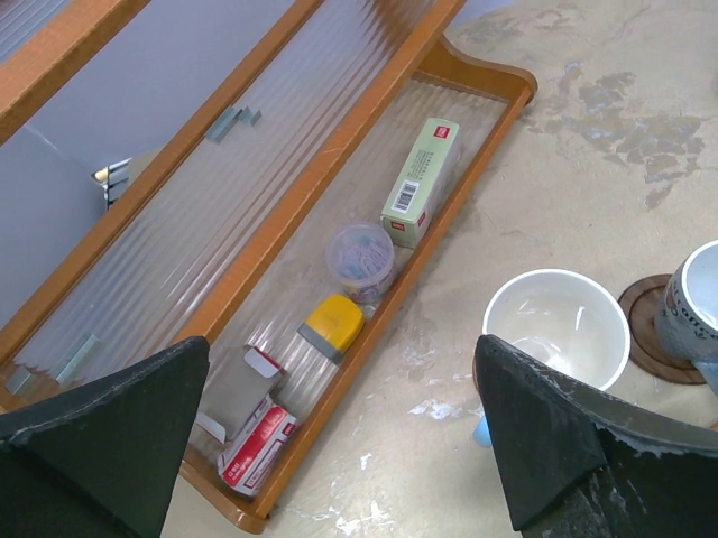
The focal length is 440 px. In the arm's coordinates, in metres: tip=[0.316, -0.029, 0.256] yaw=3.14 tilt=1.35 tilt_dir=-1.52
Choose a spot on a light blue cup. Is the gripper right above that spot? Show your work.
Light blue cup: at (687, 318)
Where the gripper would land: (426, 444)
Gap right in the image: about 0.179 m
Gap up in the image: about 0.055 m
Image right, in the arm's axes = (cos(yaw), sin(yaw)) = (cos(3.14), sin(3.14)) = (-1.000, 0.002)
Image up, in the arm's axes = (-sin(yaw), cos(yaw)) = (-0.002, -1.000)
Move = gap right * image right + gap up * image up = 0.179 * (-1.000, 0.002) + 0.055 * (-0.002, -1.000) = (-0.179, -0.055) m
Goal = tip + move = (0.316, -0.029) + (-0.179, -0.055) = (0.137, -0.084) m
Length of the move = sqrt((-0.179)^2 + (-0.055)^2) = 0.187 m
Lined up (within 0.02 m)? 0.187 >= 0.02, so no
